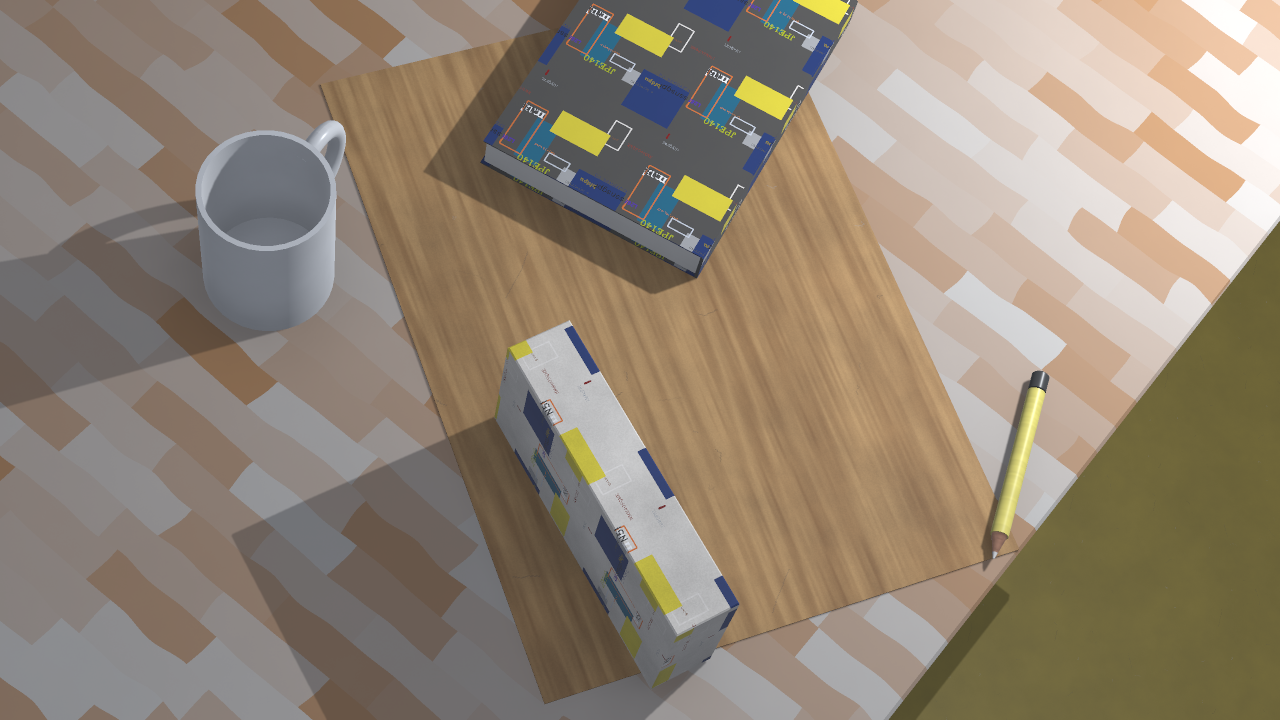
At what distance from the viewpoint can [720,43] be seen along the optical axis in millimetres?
1293

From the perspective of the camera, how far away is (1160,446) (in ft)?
7.12

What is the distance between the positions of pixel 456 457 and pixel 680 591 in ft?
0.58

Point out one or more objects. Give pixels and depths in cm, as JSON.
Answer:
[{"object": "box", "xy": [612, 505], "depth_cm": 108.4}, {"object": "pen", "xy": [1018, 460], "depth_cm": 121.7}]

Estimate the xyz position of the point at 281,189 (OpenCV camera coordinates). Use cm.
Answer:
(-19.9, -9.5, 119.6)

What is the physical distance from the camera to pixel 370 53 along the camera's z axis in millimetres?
1287

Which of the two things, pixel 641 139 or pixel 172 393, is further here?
pixel 641 139

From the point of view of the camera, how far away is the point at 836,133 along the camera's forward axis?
1308mm

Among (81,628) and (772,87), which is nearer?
(81,628)

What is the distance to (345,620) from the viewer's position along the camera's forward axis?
1.13m

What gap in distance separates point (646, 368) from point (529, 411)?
0.11 m

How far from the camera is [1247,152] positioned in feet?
4.41

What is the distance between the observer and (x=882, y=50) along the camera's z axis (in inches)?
52.73

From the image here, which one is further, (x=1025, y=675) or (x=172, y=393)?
(x=1025, y=675)

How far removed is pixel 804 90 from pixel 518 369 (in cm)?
29.0

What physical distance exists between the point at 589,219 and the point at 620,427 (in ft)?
0.63

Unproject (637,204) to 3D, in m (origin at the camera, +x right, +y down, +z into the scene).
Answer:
(-0.001, -0.089, 1.238)

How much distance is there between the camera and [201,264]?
121.2 cm
